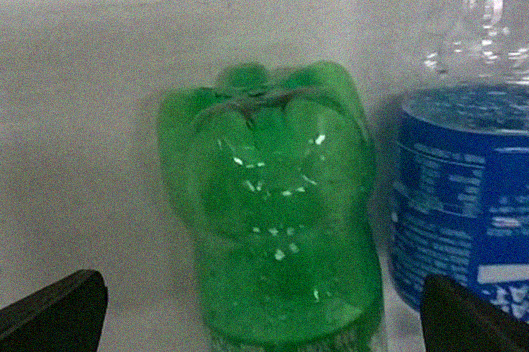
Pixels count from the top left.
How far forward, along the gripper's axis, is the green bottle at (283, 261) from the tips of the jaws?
1.2 centimetres
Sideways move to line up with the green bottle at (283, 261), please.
0.7 centimetres to the right
